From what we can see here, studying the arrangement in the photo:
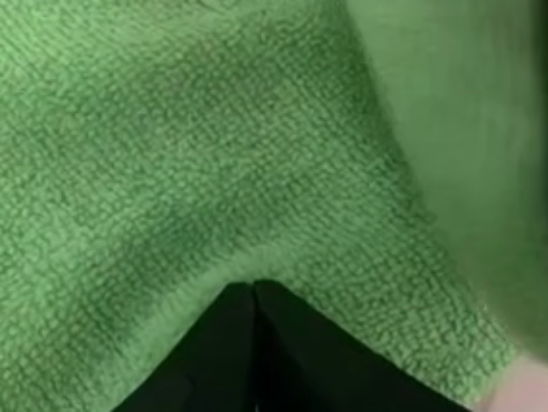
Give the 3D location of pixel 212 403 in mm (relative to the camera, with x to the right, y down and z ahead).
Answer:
(-6, 20, 63)

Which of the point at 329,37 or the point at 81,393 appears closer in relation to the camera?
the point at 81,393

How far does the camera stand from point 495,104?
122 millimetres

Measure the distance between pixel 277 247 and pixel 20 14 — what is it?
0.07 m

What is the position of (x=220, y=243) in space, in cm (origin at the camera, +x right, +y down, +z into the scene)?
(-1.1, 0.7, 11.8)

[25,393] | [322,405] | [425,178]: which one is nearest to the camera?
[322,405]

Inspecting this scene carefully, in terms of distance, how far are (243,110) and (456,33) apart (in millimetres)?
44

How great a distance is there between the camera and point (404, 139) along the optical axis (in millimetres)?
130

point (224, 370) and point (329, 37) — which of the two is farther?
point (329, 37)

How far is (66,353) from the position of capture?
108 mm

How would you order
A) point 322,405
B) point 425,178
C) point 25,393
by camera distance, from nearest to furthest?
point 322,405 → point 25,393 → point 425,178

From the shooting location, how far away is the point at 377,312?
0.12 m

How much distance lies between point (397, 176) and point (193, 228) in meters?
0.04

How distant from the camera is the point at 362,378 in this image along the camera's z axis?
7.1cm

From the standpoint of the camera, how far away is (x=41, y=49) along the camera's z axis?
121 millimetres

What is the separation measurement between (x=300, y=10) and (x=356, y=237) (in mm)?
51

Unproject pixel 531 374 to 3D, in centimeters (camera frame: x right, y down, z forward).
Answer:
(5.0, 3.3, 13.1)

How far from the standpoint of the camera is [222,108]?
0.414ft

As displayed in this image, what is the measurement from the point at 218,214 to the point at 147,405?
0.06 meters

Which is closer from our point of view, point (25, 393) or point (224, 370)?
point (224, 370)

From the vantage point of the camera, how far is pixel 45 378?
0.11m

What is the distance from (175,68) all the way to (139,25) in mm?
13

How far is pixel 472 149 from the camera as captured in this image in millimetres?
124
